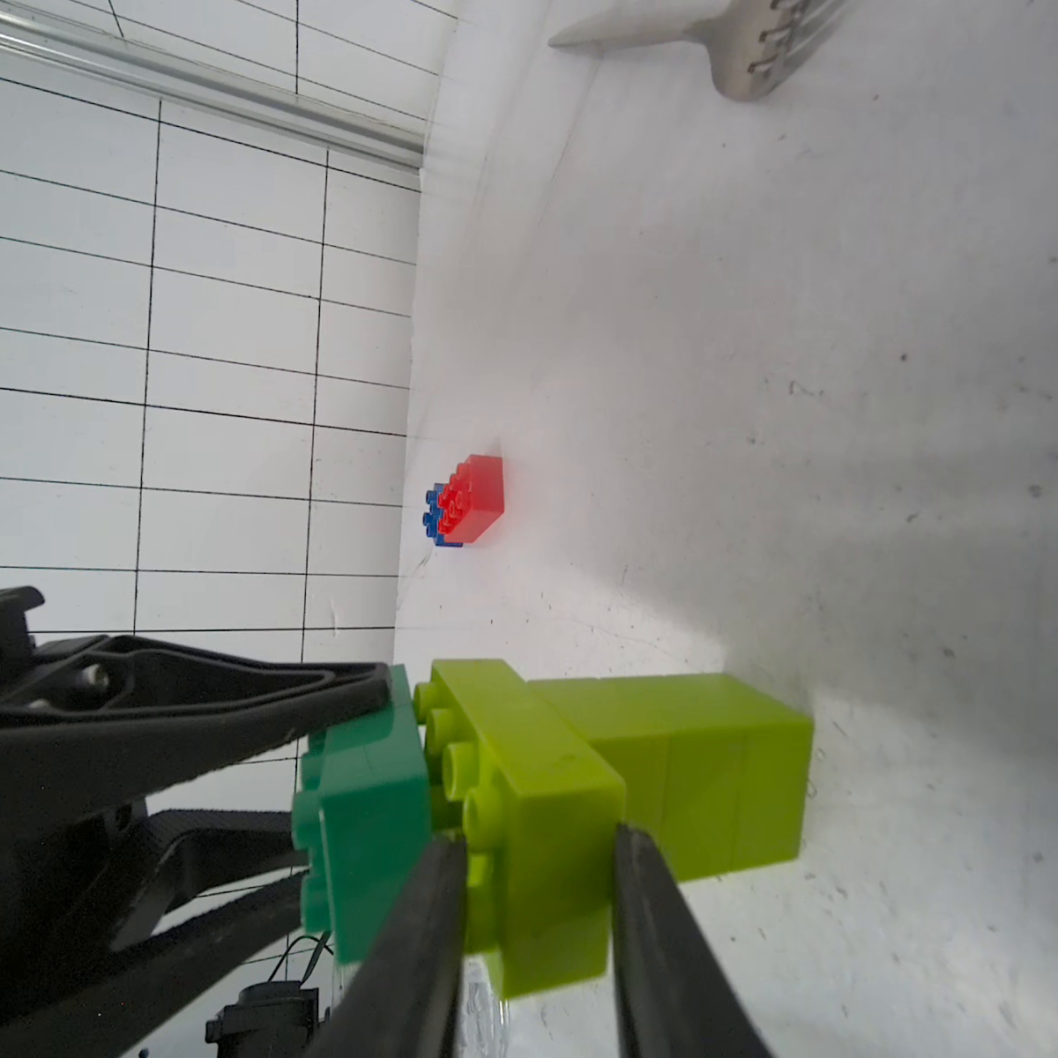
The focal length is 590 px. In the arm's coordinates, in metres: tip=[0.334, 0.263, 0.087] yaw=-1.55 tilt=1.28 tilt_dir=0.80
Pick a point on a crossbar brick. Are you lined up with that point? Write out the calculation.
Crossbar brick: pixel (541, 823)
Where the gripper would land, going straight down: (540, 866)
Gap right in the picture ≈ 0.007 m
Gap up in the picture ≈ 0.007 m
Picture right, in the arm's axes = (cos(yaw), sin(yaw)) = (cos(-1.55), sin(-1.55)) = (0.021, -1.000)
Picture up, in the arm's axes = (-sin(yaw), cos(yaw)) = (1.000, 0.021)
Move = gap right · picture right + gap up · picture up = 0.007 · (0.021, -1.000) + 0.007 · (1.000, 0.021) = (0.007, -0.007) m
New position = tip + move = (0.334, 0.263) + (0.007, -0.007) = (0.341, 0.256) m
Length of the move = √(0.007² + (-0.007)²) = 0.010 m
Lined up (within 0.02 m)? 0.010 < 0.02, so yes
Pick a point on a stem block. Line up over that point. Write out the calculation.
Stem block: pixel (711, 770)
Where the gripper would land, going straight down: (540, 866)
Gap right in the picture ≈ -0.012 m, ignoring height (the point only appears right of the landing spot because of the viewpoint)
Gap up in the picture ≈ 0.012 m
Picture right, in the arm's axes = (cos(yaw), sin(yaw)) = (cos(-1.55), sin(-1.55)) = (0.021, -1.000)
Picture up, in the arm's axes = (-sin(yaw), cos(yaw)) = (1.000, 0.021)
Move = gap right · picture right + gap up · picture up = -0.012 · (0.021, -1.000) + 0.012 · (1.000, 0.021) = (0.012, 0.012) m
New position = tip + move = (0.334, 0.263) + (0.012, 0.012) = (0.346, 0.275) m
Length of the move = √(0.012² + 0.012²) = 0.017 m
Already lined up (within 0.02 m)? 0.017 < 0.02, so yes
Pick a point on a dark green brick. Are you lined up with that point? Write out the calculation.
Dark green brick: pixel (362, 807)
Where the gripper would land, going straight down: (540, 866)
Gap right in the picture ≈ -0.021 m
Gap up in the picture ≈ 0.006 m
Picture right, in the arm's axes = (cos(yaw), sin(yaw)) = (cos(-1.55), sin(-1.55)) = (0.021, -1.000)
Picture up, in the arm's axes = (-sin(yaw), cos(yaw)) = (1.000, 0.021)
Move = gap right · picture right + gap up · picture up = -0.021 · (0.021, -1.000) + 0.006 · (1.000, 0.021) = (0.006, 0.021) m
New position = tip + move = (0.334, 0.263) + (0.006, 0.021) = (0.340, 0.284) m
Length of the move = √(0.006² + 0.021²) = 0.022 m
Lined up (within 0.02 m)? 0.022 ≥ 0.02, so no
